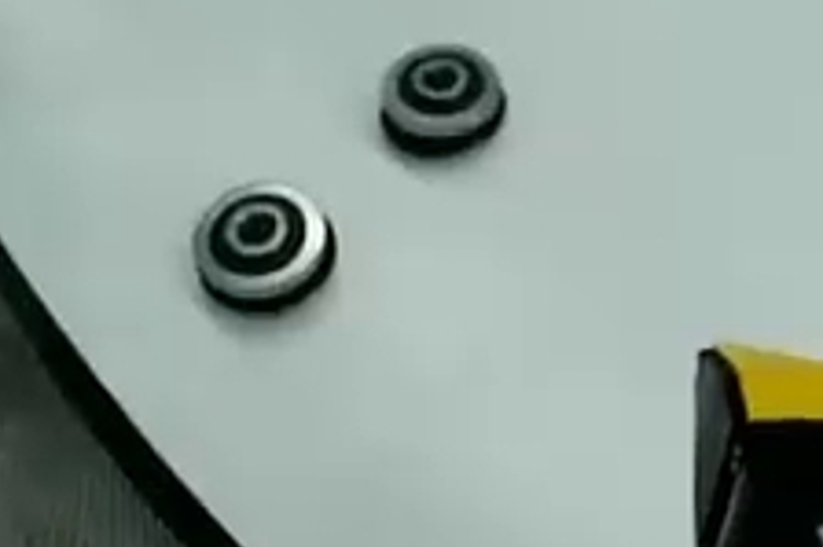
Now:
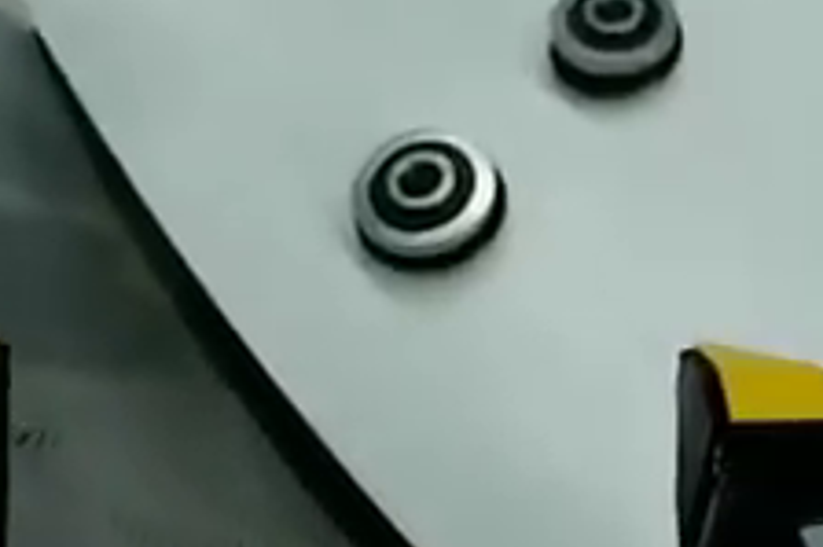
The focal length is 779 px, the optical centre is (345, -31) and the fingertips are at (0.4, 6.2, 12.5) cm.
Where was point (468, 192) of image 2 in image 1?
[300, 240]
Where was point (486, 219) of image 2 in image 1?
[318, 265]
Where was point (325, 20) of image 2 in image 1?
[170, 78]
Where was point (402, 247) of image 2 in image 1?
[240, 291]
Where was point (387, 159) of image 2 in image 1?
[225, 210]
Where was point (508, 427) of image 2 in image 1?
[347, 455]
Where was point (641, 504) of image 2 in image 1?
[493, 521]
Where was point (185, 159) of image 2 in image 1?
[38, 204]
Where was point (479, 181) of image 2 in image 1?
[310, 230]
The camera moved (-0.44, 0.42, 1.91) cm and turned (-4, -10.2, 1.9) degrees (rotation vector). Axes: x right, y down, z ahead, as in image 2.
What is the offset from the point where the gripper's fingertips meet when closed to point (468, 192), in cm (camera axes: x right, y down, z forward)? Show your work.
Same point in image 1: (300, 240)
Lens distortion: too large to triangulate
Depth by eye ≈ 20.6 cm
Right of the camera ≈ 3.4 cm
Down from the camera ≈ 6.2 cm
Offset = (right, down, depth) - fingertips = (3.4, 6.2, 20.6) - (0.4, 6.2, 12.5) = (3.0, 0.0, 8.1) cm
Between the fingers? no
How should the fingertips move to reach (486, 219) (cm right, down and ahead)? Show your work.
Same point in image 1: (318, 265)
Lens distortion: too large to triangulate
Depth by eye ≈ 20.4 cm
Right of the camera ≈ 3.9 cm
Down from the camera ≈ 6.9 cm
Offset = (right, down, depth) - fingertips = (3.9, 6.9, 20.4) - (0.4, 6.2, 12.5) = (3.5, 0.7, 7.9) cm
Between the fingers? no
